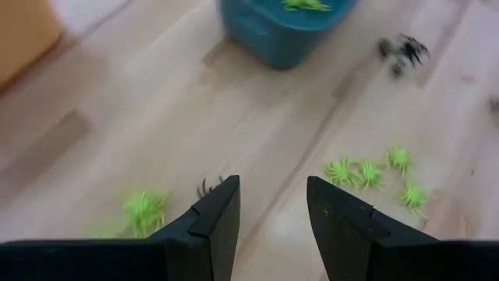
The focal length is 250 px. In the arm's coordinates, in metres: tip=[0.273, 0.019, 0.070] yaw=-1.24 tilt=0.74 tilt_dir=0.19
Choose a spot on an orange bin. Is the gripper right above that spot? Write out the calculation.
Orange bin: at (23, 35)
Going straight down, the gripper lands at: (252, 209)
Gap right in the picture: about -0.167 m
Gap up in the picture: about 0.113 m
Picture right, in the arm's axes = (cos(yaw), sin(yaw)) = (cos(-1.24), sin(-1.24)) = (0.325, -0.946)
Picture up, in the arm's axes = (-sin(yaw), cos(yaw)) = (0.946, 0.325)
Move = gap right * picture right + gap up * picture up = -0.167 * (0.325, -0.946) + 0.113 * (0.946, 0.325) = (0.053, 0.195) m
Target = tip + move = (0.273, 0.019) + (0.053, 0.195) = (0.326, 0.214) m
Length of the move = sqrt(0.053^2 + 0.195^2) = 0.202 m
Lined up (within 0.02 m)? 0.202 >= 0.02, so no
